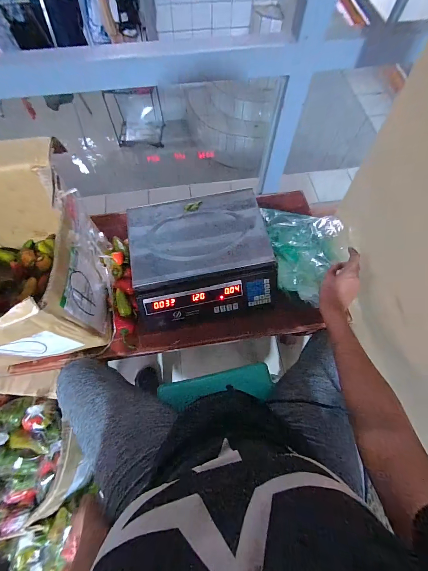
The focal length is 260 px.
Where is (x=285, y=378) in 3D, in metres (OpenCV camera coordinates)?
(0.166, 0.214, 0.590)

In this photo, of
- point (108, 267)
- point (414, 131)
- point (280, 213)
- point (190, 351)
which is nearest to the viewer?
point (414, 131)

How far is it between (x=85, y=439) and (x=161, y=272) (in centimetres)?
35.8

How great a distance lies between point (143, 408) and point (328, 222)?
60.6cm

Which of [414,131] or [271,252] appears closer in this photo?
[414,131]

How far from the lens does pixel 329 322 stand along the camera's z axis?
1.637ft

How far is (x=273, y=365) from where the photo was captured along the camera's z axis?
102.8 cm

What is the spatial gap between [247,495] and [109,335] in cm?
50.1

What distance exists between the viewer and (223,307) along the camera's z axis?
0.643 m

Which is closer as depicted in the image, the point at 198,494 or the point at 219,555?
the point at 219,555

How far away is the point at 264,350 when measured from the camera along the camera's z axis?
1.039 metres

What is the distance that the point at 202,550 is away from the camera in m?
0.198

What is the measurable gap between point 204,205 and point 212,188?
67.1 centimetres

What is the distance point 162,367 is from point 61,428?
395 millimetres

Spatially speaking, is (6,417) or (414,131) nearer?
(414,131)

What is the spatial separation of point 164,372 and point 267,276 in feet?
2.034

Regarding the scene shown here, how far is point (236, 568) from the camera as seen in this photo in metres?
0.188

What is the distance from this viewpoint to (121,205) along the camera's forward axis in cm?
125.8

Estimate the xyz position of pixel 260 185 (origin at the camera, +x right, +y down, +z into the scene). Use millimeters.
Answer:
(146, -316, 806)

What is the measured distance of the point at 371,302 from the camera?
555 mm

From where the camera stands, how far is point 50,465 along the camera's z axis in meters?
0.654

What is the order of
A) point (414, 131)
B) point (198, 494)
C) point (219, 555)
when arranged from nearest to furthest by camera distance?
point (219, 555)
point (198, 494)
point (414, 131)

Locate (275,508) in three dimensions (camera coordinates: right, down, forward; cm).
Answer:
(5.2, 19.1, 21.9)
